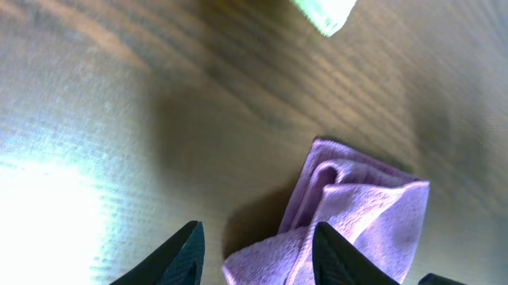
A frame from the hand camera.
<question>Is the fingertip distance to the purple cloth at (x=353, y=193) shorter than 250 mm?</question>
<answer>Yes.</answer>
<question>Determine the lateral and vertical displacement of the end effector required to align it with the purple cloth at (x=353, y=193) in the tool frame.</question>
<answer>67 mm right, 35 mm down.</answer>
